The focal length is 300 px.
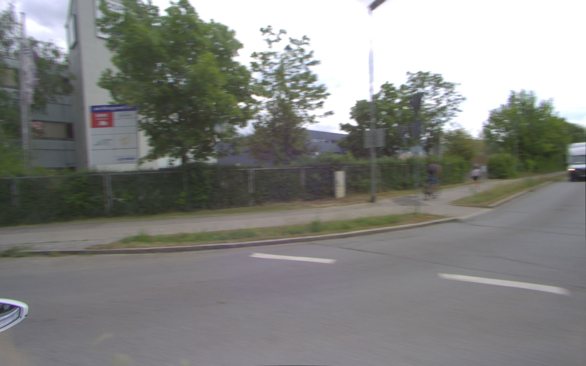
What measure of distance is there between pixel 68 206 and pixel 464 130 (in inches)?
1227

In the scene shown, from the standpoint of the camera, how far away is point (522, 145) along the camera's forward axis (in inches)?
1628

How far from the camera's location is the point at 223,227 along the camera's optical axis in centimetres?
857

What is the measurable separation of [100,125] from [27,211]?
13.4ft

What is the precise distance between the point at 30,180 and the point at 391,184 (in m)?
18.5

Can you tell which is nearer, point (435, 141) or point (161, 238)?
point (161, 238)

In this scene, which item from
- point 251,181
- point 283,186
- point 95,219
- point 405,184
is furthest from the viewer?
point 405,184

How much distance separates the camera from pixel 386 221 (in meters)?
8.52

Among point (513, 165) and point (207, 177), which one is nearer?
point (207, 177)

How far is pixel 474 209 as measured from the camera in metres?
11.1

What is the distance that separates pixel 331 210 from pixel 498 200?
7866mm

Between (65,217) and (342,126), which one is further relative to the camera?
(342,126)

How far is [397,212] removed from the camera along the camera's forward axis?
425 inches

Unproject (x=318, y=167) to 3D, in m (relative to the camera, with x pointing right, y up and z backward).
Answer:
(1.36, 1.12, -16.46)

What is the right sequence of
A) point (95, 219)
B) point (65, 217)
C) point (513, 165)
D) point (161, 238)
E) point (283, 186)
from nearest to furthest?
point (161, 238) < point (95, 219) < point (65, 217) < point (283, 186) < point (513, 165)

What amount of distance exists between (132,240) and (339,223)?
5.13 metres

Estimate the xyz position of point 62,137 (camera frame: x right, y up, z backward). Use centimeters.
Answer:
(-2316, 499, -3007)

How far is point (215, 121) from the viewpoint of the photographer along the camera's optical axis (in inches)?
507

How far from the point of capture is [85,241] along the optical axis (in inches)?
292

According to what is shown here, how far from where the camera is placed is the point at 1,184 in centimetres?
1103

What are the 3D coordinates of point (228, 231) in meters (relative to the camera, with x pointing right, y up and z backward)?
(-1.72, -1.10, -7.98)

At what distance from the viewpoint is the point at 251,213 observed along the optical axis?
11.0m

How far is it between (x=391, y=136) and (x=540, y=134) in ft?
105
